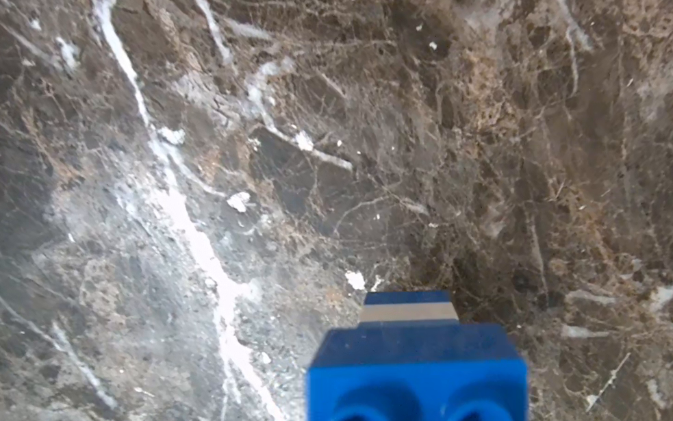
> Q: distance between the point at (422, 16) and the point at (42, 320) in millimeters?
Somewhere around 223 millimeters.
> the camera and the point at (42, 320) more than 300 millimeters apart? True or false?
False.
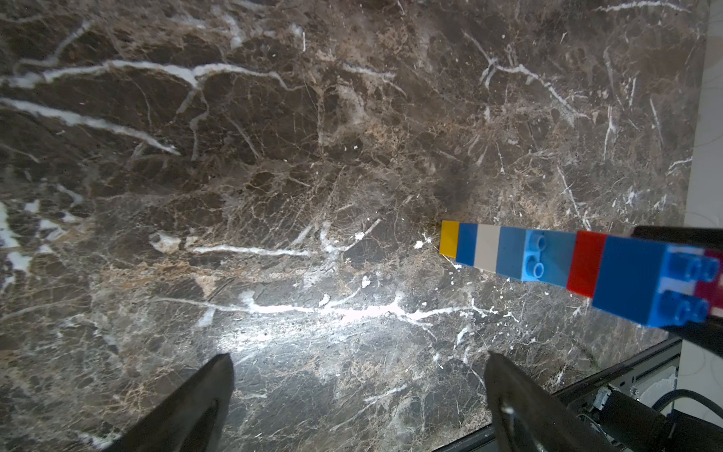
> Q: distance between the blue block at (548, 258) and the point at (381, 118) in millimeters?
Somewhere around 157 millimeters.
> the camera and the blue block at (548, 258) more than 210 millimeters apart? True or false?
False.
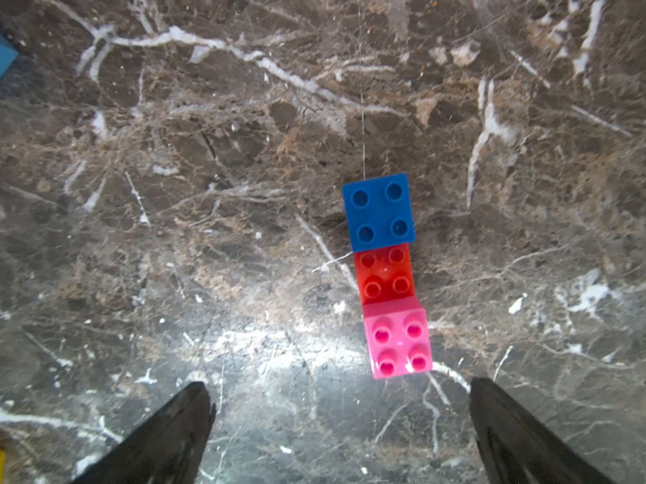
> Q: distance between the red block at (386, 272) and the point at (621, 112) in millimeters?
Somewhere around 165 millimeters.
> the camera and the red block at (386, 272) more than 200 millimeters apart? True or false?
False.
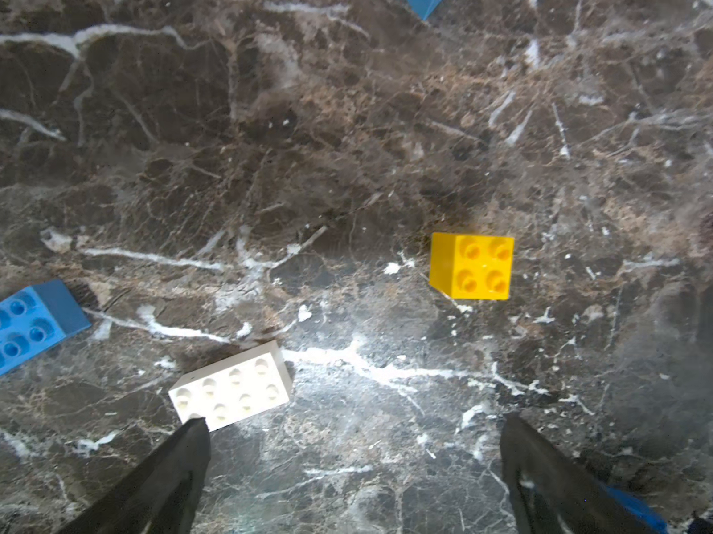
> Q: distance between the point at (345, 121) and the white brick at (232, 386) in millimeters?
Somewhere around 163 millimeters.
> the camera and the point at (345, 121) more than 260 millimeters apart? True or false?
False.
